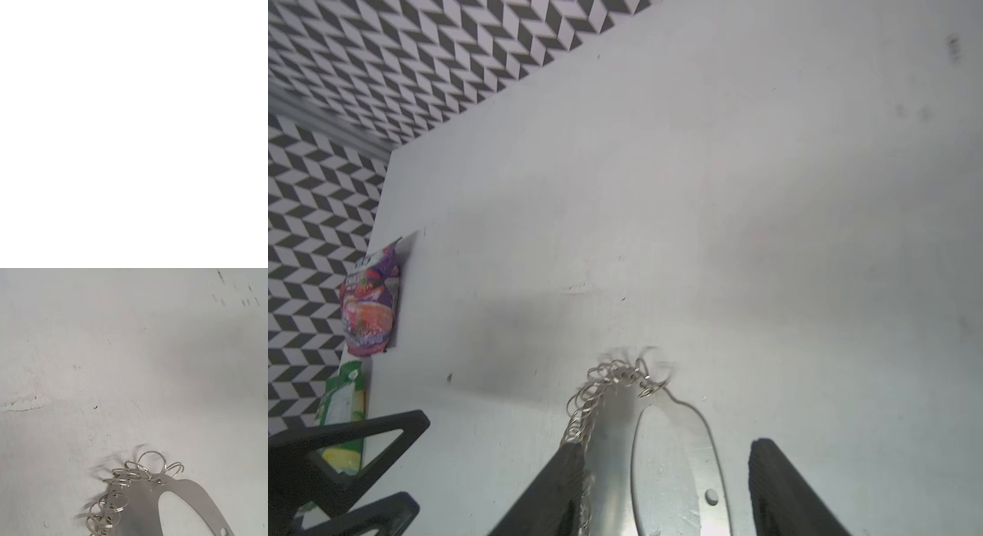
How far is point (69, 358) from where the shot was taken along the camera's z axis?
24.3 cm

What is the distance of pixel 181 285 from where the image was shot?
0.370 meters

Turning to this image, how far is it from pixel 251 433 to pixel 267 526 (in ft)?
0.294

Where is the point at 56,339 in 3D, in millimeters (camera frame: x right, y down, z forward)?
(-65, -48, 245)

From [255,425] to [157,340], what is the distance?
0.136 m

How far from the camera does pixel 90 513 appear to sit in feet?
0.633

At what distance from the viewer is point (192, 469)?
0.265 meters

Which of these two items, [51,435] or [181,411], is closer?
[51,435]

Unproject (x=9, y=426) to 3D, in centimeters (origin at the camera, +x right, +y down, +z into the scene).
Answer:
(-8.7, 1.7, 19.1)

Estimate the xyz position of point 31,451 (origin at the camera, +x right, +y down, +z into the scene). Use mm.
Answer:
(-71, 33, 192)

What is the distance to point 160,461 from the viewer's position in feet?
0.817

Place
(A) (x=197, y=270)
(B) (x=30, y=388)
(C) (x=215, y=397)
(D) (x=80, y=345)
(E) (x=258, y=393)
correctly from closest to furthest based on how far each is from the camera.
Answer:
(B) (x=30, y=388) < (D) (x=80, y=345) < (C) (x=215, y=397) < (E) (x=258, y=393) < (A) (x=197, y=270)

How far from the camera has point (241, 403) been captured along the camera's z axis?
341 millimetres

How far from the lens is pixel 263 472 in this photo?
314 mm

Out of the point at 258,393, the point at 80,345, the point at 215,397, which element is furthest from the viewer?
the point at 258,393

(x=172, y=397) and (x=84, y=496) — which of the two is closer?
(x=84, y=496)

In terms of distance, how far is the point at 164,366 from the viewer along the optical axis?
0.300 m

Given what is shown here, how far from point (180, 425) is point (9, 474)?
16.3 cm

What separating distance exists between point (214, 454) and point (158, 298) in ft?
0.546

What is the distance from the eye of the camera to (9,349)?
217 mm

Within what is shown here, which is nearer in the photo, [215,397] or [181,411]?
[181,411]

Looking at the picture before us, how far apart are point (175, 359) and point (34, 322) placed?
0.144 meters

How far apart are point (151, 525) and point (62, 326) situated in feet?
0.560
